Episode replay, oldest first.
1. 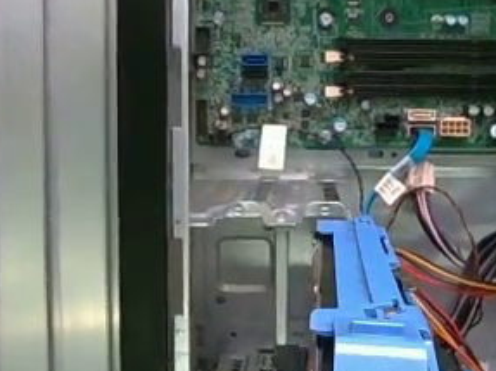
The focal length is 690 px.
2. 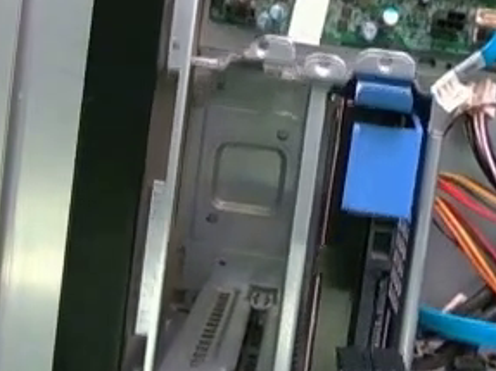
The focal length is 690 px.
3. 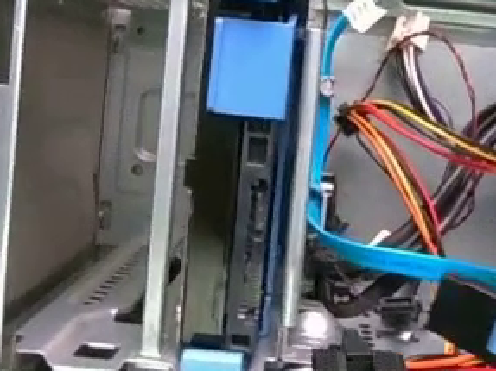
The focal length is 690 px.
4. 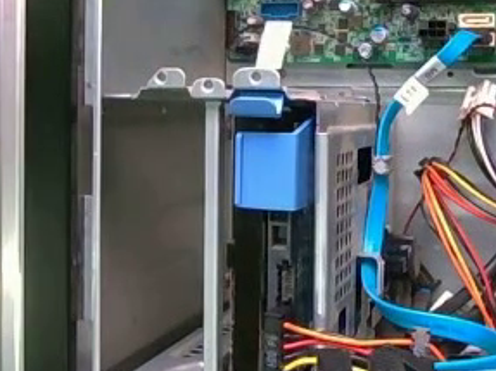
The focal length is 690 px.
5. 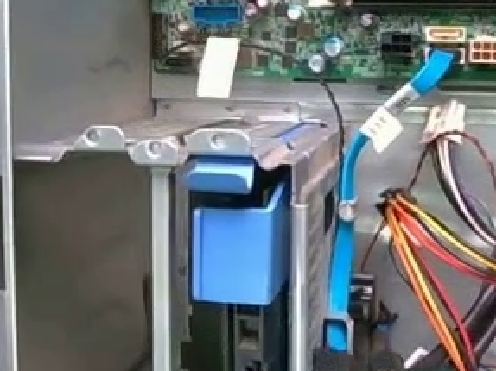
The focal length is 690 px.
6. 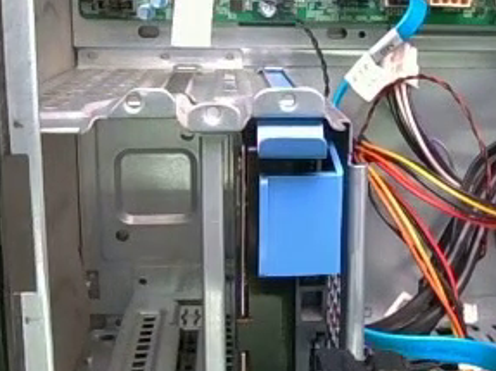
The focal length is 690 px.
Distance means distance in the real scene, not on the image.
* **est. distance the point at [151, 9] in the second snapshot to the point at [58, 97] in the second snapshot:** 0.199 metres
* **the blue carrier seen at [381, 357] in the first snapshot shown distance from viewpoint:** 0.119 metres
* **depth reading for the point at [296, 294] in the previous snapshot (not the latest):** 0.200 metres
